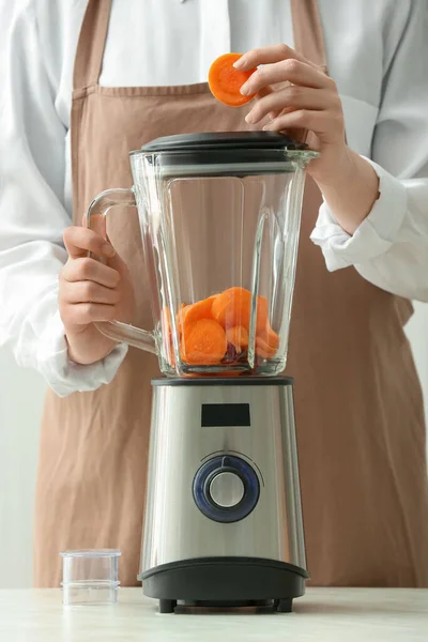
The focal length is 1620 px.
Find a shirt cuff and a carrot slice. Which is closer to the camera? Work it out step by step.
Shirt cuff: pixel (367, 230), depth ≈ 151.6 cm
Carrot slice: pixel (228, 80), depth ≈ 137.2 cm
Depths: 137.2 < 151.6
Closer: carrot slice
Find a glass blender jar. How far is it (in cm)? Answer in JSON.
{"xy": [215, 249], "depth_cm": 137.1}
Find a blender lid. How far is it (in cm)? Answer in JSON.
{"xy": [225, 153], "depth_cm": 128.4}
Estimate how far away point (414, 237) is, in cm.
156.8
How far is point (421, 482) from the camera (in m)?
1.689
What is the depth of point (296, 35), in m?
1.694
